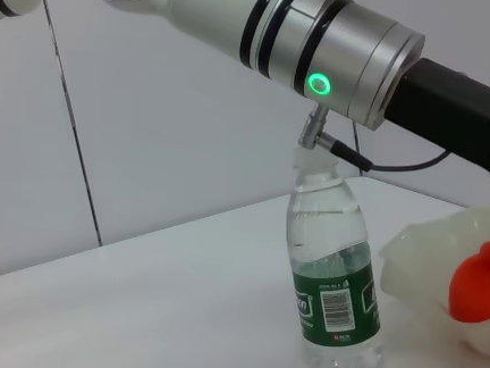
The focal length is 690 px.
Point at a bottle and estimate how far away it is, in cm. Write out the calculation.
Position in the image: (328, 244)
Edges: (292, 267), (370, 255)
Size in the image = √((370 - 292)² + (267 - 255)²) = 79 px
Real size ≈ 5.8 cm
Distance = focal length × real size / size in the image = 690 × 5.8 / 79 = 50.7 cm
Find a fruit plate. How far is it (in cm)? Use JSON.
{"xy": [423, 256], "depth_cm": 60.7}
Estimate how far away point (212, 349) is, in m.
0.594
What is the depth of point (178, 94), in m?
0.942
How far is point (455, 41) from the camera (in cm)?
77.5
